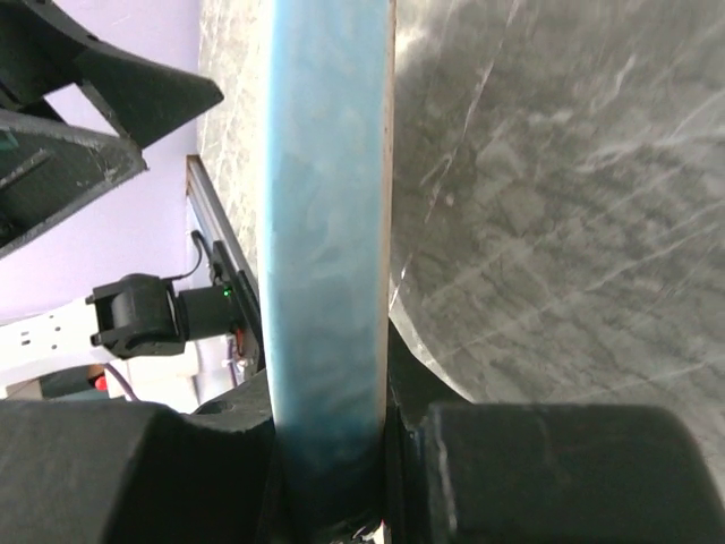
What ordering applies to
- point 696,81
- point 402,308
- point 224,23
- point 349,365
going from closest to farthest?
point 349,365, point 696,81, point 402,308, point 224,23

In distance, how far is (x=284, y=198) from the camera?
5.4cm

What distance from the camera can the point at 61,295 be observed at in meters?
0.76

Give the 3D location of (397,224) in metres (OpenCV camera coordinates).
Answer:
(0.015, -0.025, 0.249)

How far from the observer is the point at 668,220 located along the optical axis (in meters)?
0.13

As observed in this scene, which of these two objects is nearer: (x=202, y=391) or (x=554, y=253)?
(x=554, y=253)

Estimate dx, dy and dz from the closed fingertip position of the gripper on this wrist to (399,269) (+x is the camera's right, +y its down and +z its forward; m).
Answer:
(0.021, -0.019, 0.103)

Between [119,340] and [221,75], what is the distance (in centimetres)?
31.4

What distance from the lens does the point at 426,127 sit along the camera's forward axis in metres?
0.22

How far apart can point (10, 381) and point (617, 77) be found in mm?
570

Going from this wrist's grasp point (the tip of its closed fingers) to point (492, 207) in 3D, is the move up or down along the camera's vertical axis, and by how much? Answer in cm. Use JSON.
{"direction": "up", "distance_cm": 4.5}

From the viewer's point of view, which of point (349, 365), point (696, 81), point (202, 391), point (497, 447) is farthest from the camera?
point (202, 391)

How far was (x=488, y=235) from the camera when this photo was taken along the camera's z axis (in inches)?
7.57

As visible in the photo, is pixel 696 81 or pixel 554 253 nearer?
pixel 696 81

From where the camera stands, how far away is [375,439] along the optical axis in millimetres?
66

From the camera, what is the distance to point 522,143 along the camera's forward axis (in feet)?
0.56

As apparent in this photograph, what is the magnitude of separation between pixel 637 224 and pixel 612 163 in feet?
0.07

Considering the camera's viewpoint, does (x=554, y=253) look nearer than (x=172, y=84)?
Yes

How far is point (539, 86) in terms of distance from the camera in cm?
16.1

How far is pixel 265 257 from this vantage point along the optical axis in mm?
56

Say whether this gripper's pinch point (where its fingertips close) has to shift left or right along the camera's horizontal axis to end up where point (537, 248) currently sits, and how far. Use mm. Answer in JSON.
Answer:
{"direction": "right", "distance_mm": 70}

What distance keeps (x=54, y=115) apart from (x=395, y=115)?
20.0 centimetres

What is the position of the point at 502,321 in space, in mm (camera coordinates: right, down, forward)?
(57, 22, 191)

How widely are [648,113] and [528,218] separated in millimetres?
54

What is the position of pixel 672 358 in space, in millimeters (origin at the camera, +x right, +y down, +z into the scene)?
(92, 27, 134)

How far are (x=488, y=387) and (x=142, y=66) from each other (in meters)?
0.26

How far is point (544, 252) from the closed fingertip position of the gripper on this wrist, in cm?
7.8
